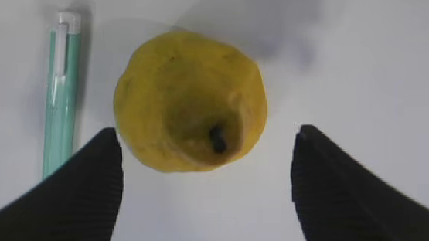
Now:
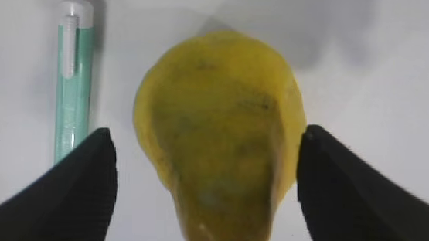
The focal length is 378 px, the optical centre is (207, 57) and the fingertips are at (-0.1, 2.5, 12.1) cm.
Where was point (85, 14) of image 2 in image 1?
[74, 22]
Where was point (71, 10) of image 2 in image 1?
[61, 20]
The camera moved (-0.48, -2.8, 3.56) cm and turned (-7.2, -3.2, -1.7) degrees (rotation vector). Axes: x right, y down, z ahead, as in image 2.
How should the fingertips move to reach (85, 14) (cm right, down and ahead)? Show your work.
Match in image 1: (74, 22)
Lens distortion: small
Corrected for the turn = (74, 22) rotated by (7.2, 3.2, 1.7) degrees = (97, -29)
Shift in y = -29 - 14 = -43 px
Pixels from centre = -29 - 57 = -86 px
Depth = (focal length * move down - pixels from centre * move ahead) / shift = (378 * (-2.8) - (-86) * 3.56) / (-43) = (-1058.4 - (-306.16)) / (-43) = -752.24 / (-43) = 17.5 cm
Right of the camera = (x - centre x) * depth / focal length = (85 - 207) * 17.5 / 378 = -5.6 cm
Down from the camera = (y - centre y) * depth / focal length = (14 - 57) * 17.5 / 378 = -2.0 cm
From the fingertips = (right, down, depth) - fingertips = (-5.6, -2.0, 17.5) - (-0.1, 2.5, 12.1) = (-5.5, -4.5, 5.4) cm
Between the fingers? no
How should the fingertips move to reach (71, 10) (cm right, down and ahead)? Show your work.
Match in image 1: (61, 20)
Lens distortion: small
Corrected for the turn = (61, 20) rotated by (7.2, 3.2, 1.7) degrees = (84, -32)
Shift in y = -32 - 10 = -42 px
Pixels from centre = -32 - 57 = -89 px
Depth = (focal length * move down - pixels from centre * move ahead) / shift = (378 * (-2.8) - (-89) * 3.56) / (-42) = (-1058.4 - (-316.84)) / (-42) = -741.56 / (-42) = 17.7 cm
Right of the camera = (x - centre x) * depth / focal length = (71 - 207) * 17.7 / 378 = -6.4 cm
Down from the camera = (y - centre y) * depth / focal length = (10 - 57) * 17.7 / 378 = -2.2 cm
From the fingertips = (right, down, depth) - fingertips = (-6.4, -2.2, 17.7) - (-0.1, 2.5, 12.1) = (-6.3, -4.7, 5.6) cm
Between the fingers? no
